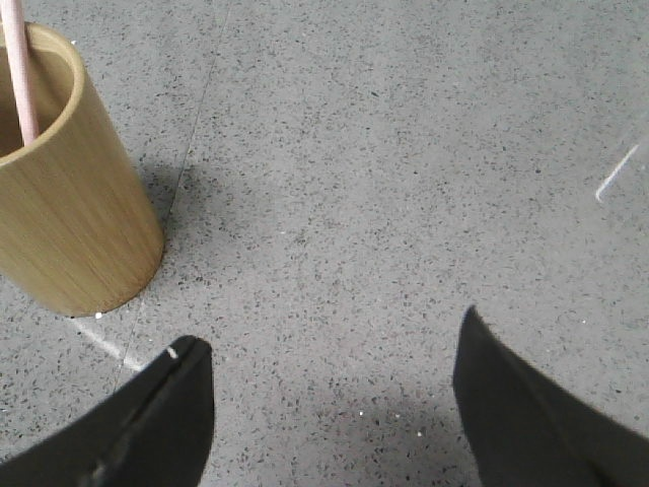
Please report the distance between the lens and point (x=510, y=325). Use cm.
It's roughly 28.4 centimeters from the lens.
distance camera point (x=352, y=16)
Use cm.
Depth: 41.2 centimeters.
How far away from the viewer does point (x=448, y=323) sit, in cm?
About 28.4 centimeters from the camera.
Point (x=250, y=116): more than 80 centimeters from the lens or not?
No.
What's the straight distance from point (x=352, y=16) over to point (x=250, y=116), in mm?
The distance is about 133 millimeters.
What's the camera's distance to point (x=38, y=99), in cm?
The depth is 23.9 centimeters.
